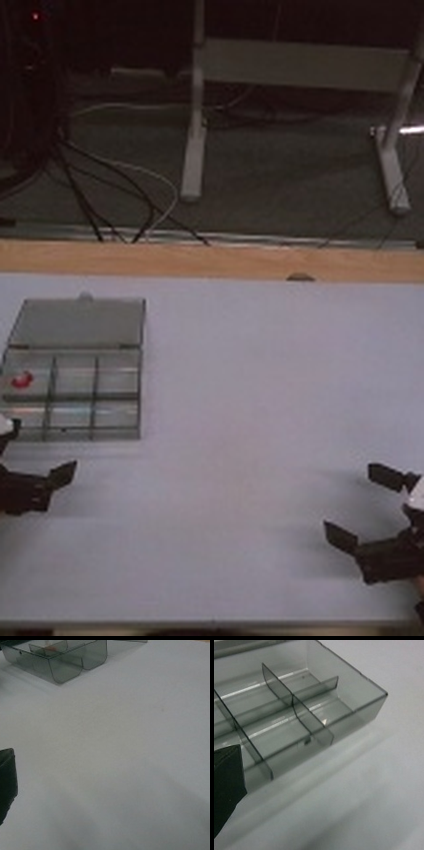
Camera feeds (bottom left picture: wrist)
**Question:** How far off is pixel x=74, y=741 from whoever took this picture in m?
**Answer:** 0.224 m

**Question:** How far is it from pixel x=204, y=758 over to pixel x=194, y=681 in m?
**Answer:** 0.153 m

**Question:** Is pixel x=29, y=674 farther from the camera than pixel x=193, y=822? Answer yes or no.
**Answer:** yes

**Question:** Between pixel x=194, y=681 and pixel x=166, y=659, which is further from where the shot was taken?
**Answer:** pixel x=166, y=659

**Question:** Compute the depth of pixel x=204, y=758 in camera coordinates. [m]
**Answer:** 0.192 m

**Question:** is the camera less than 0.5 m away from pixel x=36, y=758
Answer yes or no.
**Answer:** yes

